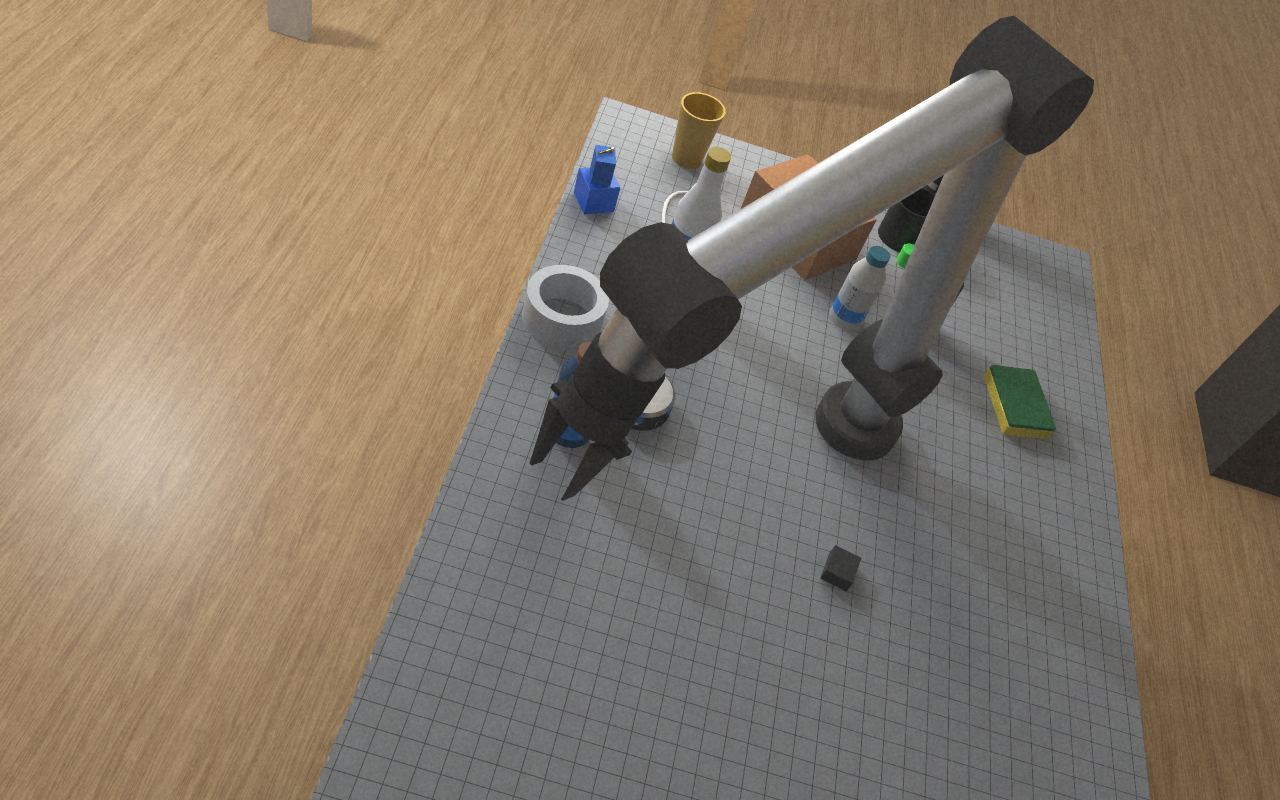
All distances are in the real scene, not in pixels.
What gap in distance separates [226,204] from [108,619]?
3.232 ft

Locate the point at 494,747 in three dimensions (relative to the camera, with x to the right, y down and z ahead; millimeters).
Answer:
(-142, 339, 1053)

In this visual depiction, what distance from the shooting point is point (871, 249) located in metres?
1.465

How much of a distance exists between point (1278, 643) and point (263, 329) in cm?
214.6

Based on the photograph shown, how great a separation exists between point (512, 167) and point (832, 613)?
1675mm

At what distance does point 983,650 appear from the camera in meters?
1.252

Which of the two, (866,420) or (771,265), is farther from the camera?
(866,420)

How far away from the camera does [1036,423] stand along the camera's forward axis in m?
1.474

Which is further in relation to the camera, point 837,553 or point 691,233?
point 691,233

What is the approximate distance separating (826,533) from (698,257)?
535 millimetres

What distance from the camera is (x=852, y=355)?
132.4cm

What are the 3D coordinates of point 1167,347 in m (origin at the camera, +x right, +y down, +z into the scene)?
(1.337, -0.133, 2.738)

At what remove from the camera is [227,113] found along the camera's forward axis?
2501 millimetres

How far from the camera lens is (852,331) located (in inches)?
60.83

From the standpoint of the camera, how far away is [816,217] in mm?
902

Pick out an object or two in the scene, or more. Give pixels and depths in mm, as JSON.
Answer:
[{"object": "block", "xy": [840, 568], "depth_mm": 1255}, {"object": "bottle", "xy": [860, 289], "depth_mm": 1485}]

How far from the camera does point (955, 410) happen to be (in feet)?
4.891

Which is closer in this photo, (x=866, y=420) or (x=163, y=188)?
(x=866, y=420)
